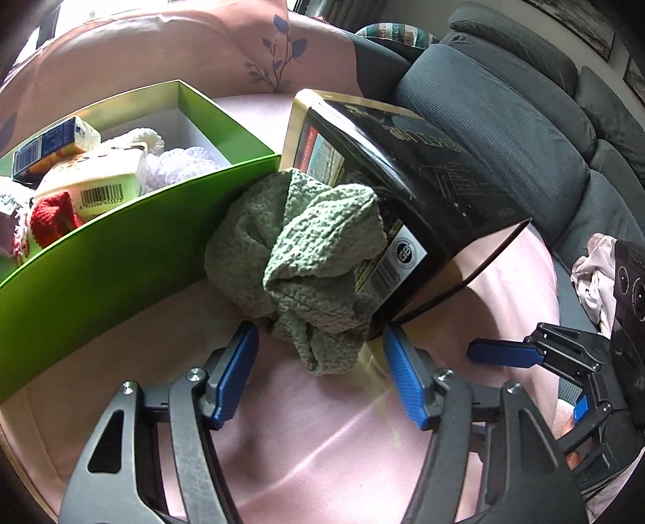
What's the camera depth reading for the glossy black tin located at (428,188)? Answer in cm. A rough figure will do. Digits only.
9
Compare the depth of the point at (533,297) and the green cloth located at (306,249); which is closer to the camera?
green cloth located at (306,249)
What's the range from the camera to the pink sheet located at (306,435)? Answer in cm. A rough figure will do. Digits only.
10
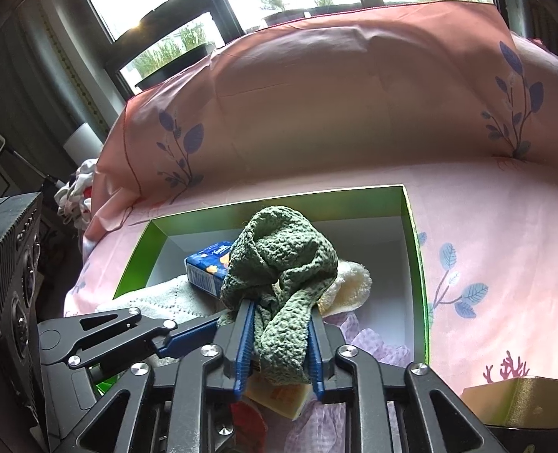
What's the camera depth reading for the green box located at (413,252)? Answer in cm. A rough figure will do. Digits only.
14
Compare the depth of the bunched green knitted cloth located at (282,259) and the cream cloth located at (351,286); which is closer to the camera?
bunched green knitted cloth
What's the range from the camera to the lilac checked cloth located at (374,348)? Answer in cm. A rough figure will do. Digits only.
13
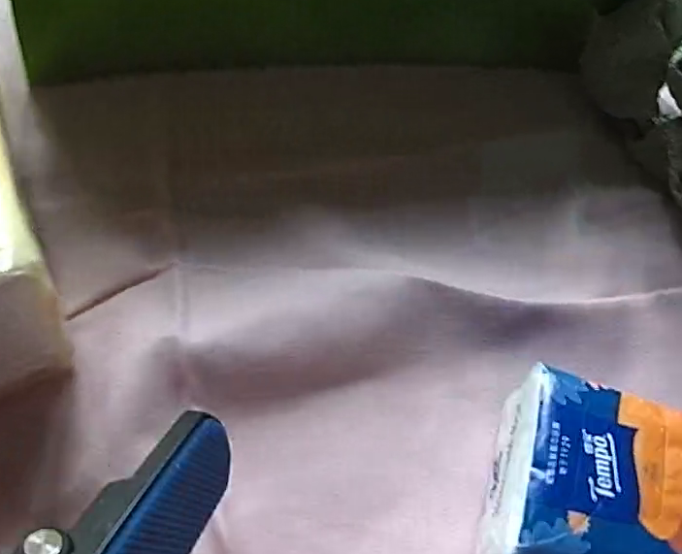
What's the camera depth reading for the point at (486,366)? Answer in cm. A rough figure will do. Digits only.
16
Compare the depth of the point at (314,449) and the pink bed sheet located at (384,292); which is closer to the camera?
point at (314,449)
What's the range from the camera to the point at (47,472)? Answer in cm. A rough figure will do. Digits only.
13
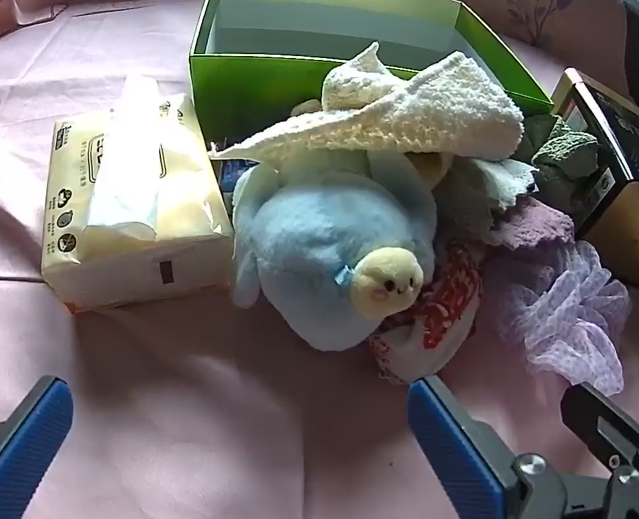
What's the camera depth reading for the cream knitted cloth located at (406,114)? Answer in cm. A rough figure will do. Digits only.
15
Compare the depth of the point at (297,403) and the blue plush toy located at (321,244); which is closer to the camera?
blue plush toy located at (321,244)
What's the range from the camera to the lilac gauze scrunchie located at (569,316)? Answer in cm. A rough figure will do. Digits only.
18
